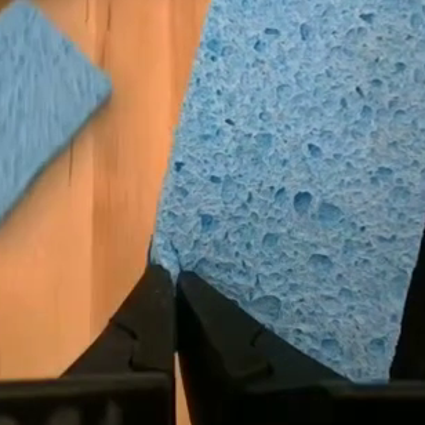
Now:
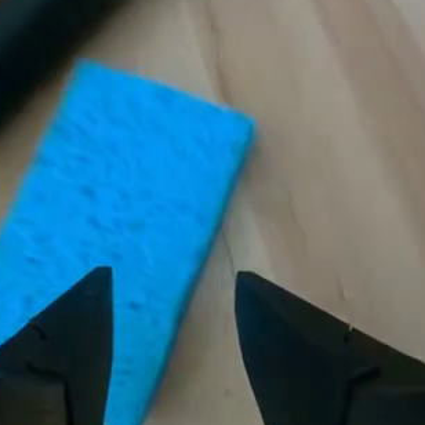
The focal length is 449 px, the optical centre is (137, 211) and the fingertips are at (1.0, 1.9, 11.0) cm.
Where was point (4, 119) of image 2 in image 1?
out of view
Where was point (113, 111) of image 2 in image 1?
[30, 38]
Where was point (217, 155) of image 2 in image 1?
[86, 96]
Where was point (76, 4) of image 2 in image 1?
out of view
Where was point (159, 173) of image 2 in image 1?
[47, 90]
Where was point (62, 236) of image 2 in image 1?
out of view
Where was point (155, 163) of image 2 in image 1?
[47, 83]
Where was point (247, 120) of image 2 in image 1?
[109, 84]
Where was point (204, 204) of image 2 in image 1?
[69, 122]
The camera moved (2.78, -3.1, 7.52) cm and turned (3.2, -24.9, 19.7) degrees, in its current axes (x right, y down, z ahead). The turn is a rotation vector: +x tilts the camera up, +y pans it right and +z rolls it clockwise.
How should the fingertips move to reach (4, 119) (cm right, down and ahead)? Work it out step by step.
In image 1: out of view, so can't triangulate
Depth ≈ 15.6 cm
Right of the camera = (x - centre x) * depth / focal length = (4 - 137) * 15.6 / 449 = -4.6 cm
Down from the camera = (y - centre y) * depth / focal length = (119 - 211) * 15.6 / 449 = -3.2 cm
From the fingertips = (right, down, depth) - fingertips = (-4.6, -3.2, 15.6) - (1.0, 1.9, 11.0) = (-5.6, -5.1, 4.6) cm
Between the fingers? no
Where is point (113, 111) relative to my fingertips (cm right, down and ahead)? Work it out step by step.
In image 1: (30, 38)
Lens distortion: small
Without the rotation = (30, 38) rotated by (-3.2, 24.9, -19.7) degrees = (179, 82)
Shift in x = 179 - 113 = 66 px
Pixels from centre = 179 - 137 = 42 px
Depth = (focal length * move right - pixels from centre * move ahead) / shift = (449 * 2.78 - 42 * 7.52) / 66 = (1248.22 - 315.84) / 66 = 932.38 / 66 = 14.1 cm
Right of the camera = (x - centre x) * depth / focal length = (113 - 137) * 14.1 / 449 = -0.8 cm
Down from the camera = (y - centre y) * depth / focal length = (111 - 211) * 14.1 / 449 = -3.1 cm
From the fingertips = (right, down, depth) - fingertips = (-0.8, -3.1, 14.1) - (1.0, 1.9, 11.0) = (-1.8, -5.0, 3.1) cm
Between the fingers? no
